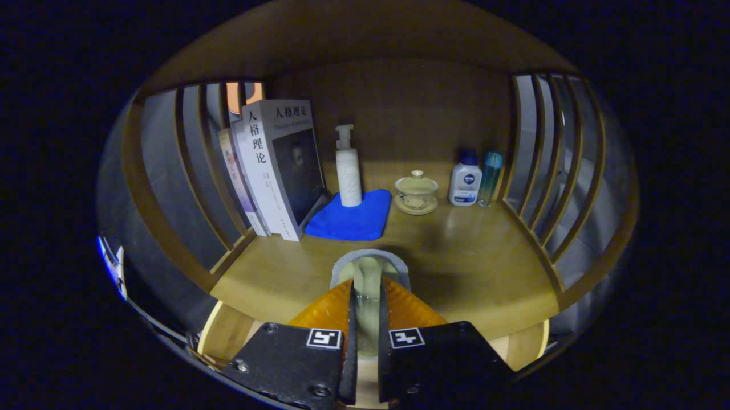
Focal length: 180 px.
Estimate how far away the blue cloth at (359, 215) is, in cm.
32.8
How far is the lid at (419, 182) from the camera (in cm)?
34.7
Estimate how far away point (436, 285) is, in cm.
20.2
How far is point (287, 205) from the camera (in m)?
0.269
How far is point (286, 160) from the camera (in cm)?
26.0
